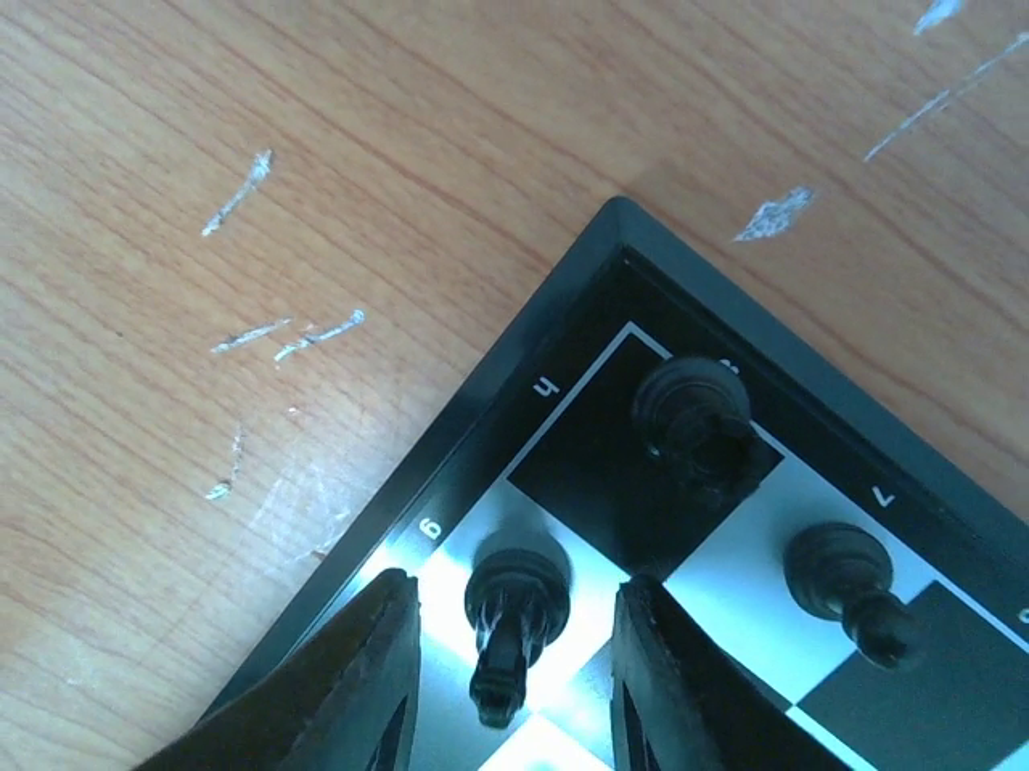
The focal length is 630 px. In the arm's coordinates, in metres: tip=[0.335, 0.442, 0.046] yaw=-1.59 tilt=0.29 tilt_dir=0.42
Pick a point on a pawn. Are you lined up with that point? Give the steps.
Pawn: pixel (844, 582)
Where the gripper would land: (522, 607)
Offset right in the image ≈ 0.047 m
Offset up in the image ≈ 0.006 m
Image right, in the arm's axes = (cos(yaw), sin(yaw)) = (cos(-1.59), sin(-1.59)) = (-0.019, -1.000)
Image up, in the arm's axes = (-sin(yaw), cos(yaw)) = (1.000, -0.019)
Move = offset right · image right + offset up · image up = 0.047 · (-0.019, -1.000) + 0.006 · (1.000, -0.019) = (0.005, -0.047) m
Target = tip + move = (0.335, 0.442) + (0.005, -0.047) = (0.340, 0.395) m
Length of the move = √(0.005² + (-0.047)²) = 0.047 m
Lined up (within 0.02 m)? 0.047 ≥ 0.02, so no
